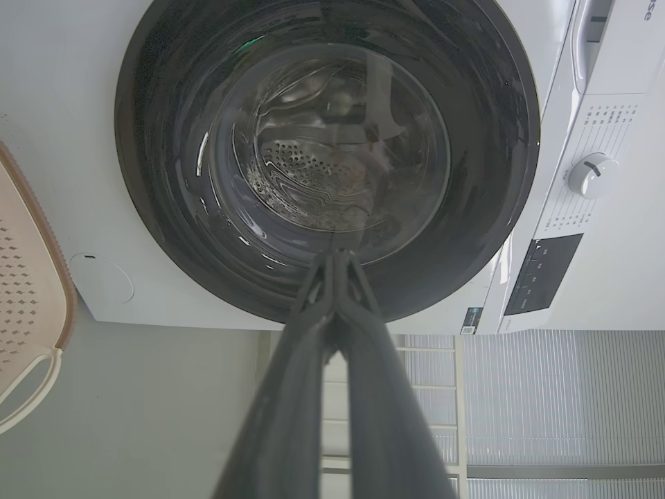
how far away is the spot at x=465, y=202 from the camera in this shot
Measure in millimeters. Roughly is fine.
Approx. 430 mm
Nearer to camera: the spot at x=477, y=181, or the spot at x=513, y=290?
The spot at x=477, y=181
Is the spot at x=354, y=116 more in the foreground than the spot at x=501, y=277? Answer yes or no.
Yes
